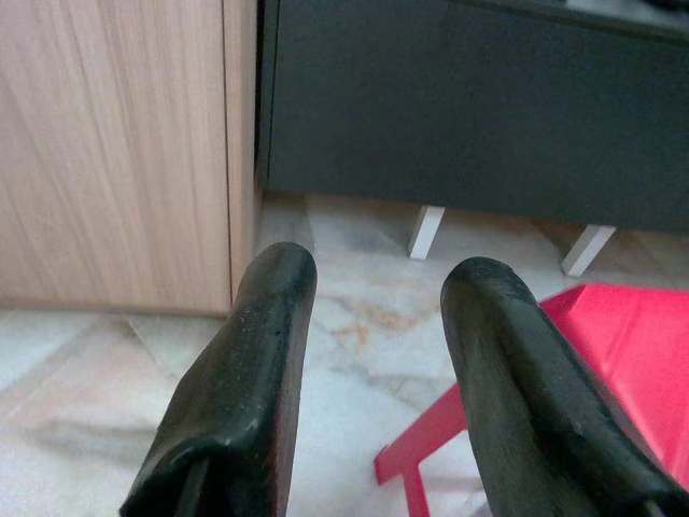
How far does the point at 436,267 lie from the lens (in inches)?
39.30

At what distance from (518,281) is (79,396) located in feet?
2.441

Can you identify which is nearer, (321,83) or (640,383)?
(640,383)

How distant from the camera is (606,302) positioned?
1.105 feet

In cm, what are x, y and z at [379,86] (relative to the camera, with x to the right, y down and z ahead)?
(4.9, -24.3, 62.3)

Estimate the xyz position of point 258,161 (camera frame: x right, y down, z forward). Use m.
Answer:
(-0.137, -0.151, 0.693)

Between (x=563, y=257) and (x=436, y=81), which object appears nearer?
(x=436, y=81)

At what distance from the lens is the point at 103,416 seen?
25.17 inches

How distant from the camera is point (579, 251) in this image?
1009 mm

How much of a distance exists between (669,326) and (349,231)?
0.760 metres

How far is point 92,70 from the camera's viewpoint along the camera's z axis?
42.7 centimetres

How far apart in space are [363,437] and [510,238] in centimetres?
68.1

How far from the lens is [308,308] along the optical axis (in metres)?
0.099

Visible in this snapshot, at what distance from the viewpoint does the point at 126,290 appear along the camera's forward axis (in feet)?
2.143

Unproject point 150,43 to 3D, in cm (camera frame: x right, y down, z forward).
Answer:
(-18.6, -20.2, 41.3)

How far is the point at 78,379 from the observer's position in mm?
672

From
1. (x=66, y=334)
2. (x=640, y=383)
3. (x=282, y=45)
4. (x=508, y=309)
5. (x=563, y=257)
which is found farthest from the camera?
(x=563, y=257)

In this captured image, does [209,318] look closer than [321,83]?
No

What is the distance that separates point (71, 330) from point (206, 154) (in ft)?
1.472

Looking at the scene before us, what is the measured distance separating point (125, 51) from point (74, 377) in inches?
19.99

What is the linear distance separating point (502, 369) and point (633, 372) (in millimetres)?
280

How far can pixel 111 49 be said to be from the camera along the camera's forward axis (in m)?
0.415

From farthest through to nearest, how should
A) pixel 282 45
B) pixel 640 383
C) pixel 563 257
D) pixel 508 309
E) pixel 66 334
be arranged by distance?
1. pixel 563 257
2. pixel 66 334
3. pixel 282 45
4. pixel 640 383
5. pixel 508 309
